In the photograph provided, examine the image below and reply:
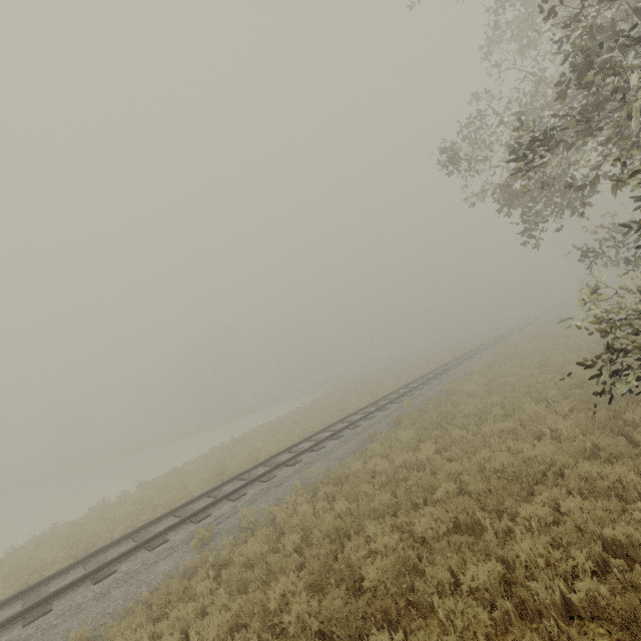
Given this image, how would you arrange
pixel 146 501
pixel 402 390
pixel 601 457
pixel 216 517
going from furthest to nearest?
pixel 402 390 > pixel 146 501 > pixel 216 517 > pixel 601 457

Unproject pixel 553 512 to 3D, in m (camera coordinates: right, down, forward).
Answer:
(4.16, 3.42, 5.72)

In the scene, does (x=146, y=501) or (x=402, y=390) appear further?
(x=402, y=390)

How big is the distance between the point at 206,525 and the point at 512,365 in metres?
17.0

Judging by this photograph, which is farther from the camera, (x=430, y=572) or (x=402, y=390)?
(x=402, y=390)

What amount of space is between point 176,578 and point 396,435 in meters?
8.24

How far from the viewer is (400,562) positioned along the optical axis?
5.05 meters

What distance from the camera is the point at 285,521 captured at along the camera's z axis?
8414mm

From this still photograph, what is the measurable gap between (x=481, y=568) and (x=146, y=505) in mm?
14626

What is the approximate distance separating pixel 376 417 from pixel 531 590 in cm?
1115

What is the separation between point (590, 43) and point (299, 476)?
470 inches

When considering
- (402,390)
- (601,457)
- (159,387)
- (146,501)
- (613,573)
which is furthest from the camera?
(159,387)

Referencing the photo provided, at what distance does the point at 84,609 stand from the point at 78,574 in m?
2.10

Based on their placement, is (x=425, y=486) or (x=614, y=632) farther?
(x=425, y=486)

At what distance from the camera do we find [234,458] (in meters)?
17.5

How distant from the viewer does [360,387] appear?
3300 cm

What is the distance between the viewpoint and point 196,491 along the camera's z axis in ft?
48.1
